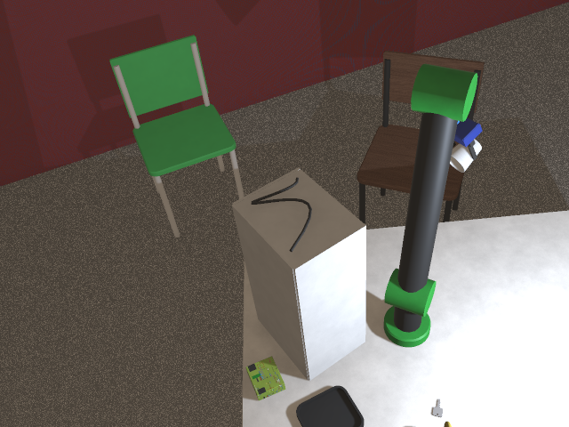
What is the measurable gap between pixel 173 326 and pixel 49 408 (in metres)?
0.604

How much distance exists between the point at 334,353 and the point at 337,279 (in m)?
0.288

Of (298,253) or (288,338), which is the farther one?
(288,338)

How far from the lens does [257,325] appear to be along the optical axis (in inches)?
61.96

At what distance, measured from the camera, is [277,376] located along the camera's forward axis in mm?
1426

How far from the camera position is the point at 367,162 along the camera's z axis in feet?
8.443

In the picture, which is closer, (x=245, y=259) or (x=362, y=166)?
(x=245, y=259)

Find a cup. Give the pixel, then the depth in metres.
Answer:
[463,157], 1.529 metres

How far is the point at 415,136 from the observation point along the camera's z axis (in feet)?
8.747

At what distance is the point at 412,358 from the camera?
4.788 feet

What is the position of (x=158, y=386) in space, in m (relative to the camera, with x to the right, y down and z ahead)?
(-0.530, 0.729, 2.409)

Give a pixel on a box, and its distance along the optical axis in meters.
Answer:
[265, 378], 1.426 meters

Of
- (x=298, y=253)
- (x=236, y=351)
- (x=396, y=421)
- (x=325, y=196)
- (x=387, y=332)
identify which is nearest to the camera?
(x=298, y=253)

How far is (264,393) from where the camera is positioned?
1.405 meters

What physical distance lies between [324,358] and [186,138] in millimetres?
1690

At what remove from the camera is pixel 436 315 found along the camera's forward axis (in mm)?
1540

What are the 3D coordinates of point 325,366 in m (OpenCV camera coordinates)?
(0.105, 0.386, 1.448)

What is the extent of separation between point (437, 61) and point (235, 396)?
1627mm

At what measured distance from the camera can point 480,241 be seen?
170.2 centimetres
